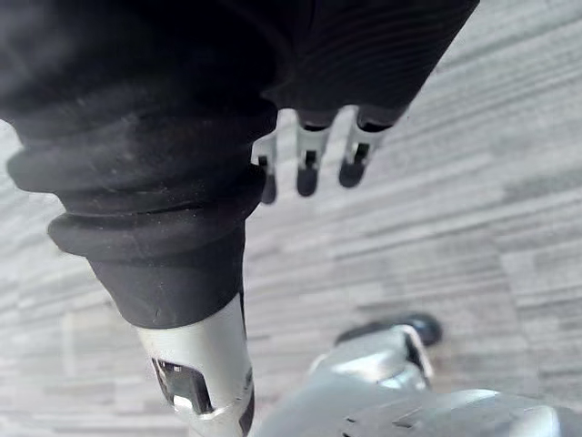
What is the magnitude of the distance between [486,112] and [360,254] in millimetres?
322

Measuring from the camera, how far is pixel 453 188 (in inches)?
18.47

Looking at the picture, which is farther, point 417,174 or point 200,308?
point 417,174

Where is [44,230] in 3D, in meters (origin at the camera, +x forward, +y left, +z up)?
(0.916, 0.807, -0.013)

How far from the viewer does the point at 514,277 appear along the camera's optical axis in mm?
424

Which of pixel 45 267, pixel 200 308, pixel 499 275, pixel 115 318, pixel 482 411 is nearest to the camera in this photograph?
pixel 200 308

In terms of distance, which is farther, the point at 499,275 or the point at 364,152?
the point at 499,275

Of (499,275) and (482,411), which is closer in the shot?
(482,411)

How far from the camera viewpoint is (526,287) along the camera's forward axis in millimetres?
417

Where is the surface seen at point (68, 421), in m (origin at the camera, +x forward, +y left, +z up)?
(0.775, 0.624, -0.568)

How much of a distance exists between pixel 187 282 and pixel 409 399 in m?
0.209

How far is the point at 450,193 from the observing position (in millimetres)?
469

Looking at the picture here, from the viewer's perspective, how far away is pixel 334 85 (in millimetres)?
89

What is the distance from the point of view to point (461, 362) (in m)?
0.435

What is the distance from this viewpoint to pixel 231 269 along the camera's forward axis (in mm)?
71

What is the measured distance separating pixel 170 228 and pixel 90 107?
2.4 cm

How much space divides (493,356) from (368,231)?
273mm

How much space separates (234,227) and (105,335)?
0.891m

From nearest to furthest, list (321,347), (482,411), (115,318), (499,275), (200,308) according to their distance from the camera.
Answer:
(200,308)
(482,411)
(499,275)
(321,347)
(115,318)

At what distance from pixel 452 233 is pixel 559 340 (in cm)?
21.4

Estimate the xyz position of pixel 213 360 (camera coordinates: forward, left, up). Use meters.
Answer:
(0.080, 0.021, -0.039)

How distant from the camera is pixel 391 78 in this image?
0.089 m

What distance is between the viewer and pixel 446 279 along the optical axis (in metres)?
0.456
